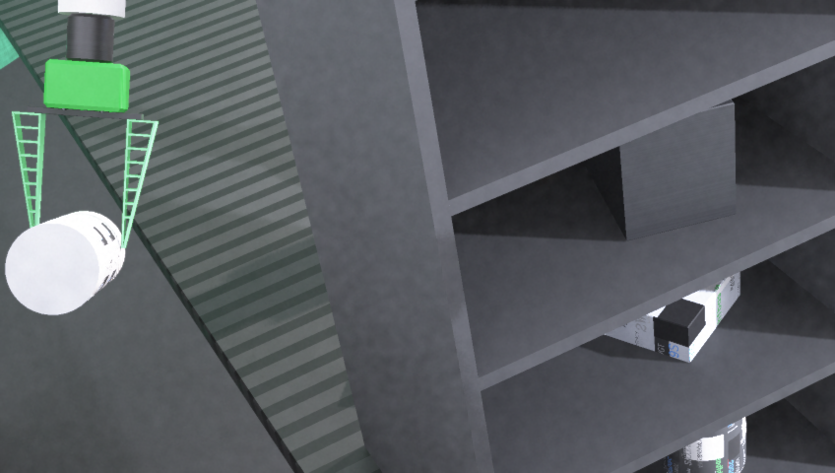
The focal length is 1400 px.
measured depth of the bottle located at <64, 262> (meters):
1.15
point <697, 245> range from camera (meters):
1.00
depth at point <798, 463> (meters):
1.21
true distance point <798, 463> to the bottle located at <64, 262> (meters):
0.65
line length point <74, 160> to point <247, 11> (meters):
1.55
